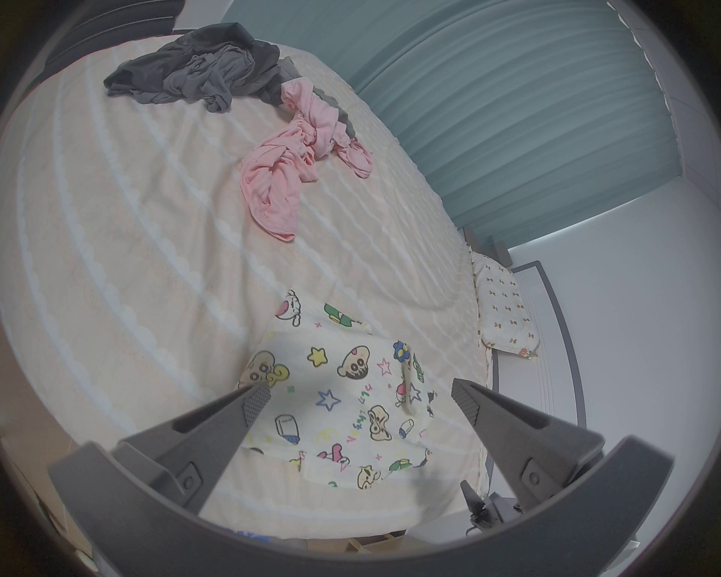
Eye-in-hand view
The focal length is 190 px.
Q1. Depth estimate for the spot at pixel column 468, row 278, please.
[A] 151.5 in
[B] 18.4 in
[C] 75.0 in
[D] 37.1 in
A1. D

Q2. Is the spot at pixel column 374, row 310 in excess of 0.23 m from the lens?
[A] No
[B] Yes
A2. B

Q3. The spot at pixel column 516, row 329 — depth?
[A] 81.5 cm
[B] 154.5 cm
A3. A

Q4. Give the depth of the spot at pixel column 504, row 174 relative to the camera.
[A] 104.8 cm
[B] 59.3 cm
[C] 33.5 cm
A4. A

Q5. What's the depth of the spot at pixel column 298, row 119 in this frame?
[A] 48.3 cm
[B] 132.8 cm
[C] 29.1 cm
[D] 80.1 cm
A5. C

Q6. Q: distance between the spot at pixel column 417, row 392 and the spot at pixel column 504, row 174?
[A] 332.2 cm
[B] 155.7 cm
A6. B

